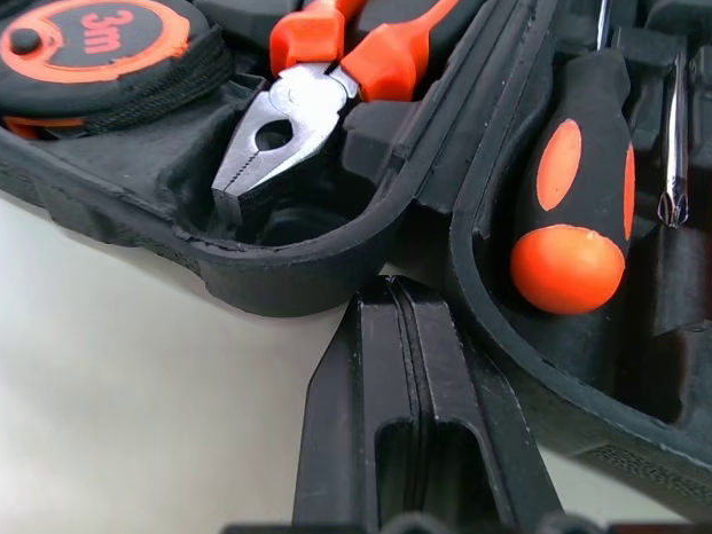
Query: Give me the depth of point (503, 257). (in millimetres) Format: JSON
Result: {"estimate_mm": 89}
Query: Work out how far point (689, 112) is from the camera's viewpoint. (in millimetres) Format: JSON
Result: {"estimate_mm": 119}
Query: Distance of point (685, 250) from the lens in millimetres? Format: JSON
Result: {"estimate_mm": 100}
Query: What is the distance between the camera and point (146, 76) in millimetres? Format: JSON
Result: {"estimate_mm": 102}
